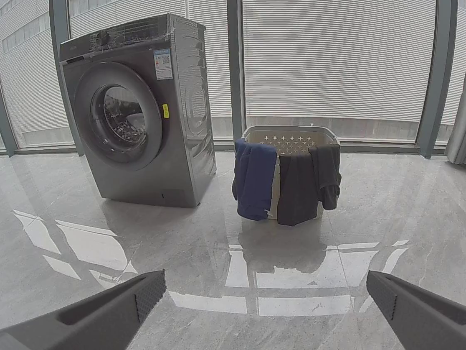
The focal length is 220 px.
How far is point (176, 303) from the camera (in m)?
0.58
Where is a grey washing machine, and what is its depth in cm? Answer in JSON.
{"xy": [135, 78], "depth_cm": 70.8}
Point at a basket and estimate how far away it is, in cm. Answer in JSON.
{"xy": [291, 141], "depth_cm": 100.9}
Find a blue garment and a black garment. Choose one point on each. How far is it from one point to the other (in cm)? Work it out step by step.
Blue garment: pixel (255, 161), depth ≈ 76.0 cm
Black garment: pixel (325, 156), depth ≈ 74.4 cm
Gap across the image ≈ 24.3 cm
Depth gap = 76.0 − 74.4 = 1.6 cm
Straight-line distance = √(gap across the image² + depth gap²) = √(24.3² + 1.6²) = 24.4 cm
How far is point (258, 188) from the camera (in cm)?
78.8
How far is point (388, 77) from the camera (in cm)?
138.8
